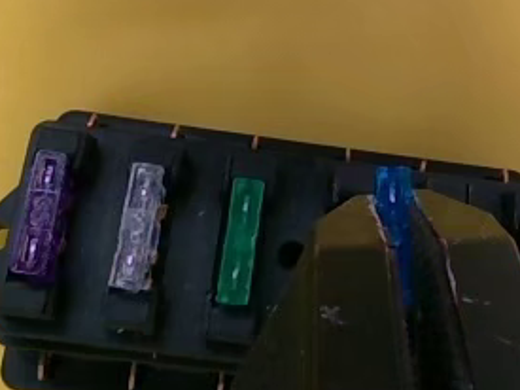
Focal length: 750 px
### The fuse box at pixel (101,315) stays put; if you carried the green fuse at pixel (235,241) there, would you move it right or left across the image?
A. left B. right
A.

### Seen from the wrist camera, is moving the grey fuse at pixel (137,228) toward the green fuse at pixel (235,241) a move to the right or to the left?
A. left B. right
B.

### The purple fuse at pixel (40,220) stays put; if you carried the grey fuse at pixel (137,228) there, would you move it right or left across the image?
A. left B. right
A.

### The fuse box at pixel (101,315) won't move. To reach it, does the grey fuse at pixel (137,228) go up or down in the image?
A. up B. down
B.

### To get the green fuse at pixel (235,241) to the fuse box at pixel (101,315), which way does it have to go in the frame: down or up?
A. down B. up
A.

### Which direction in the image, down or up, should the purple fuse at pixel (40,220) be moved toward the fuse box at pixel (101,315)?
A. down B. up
A.

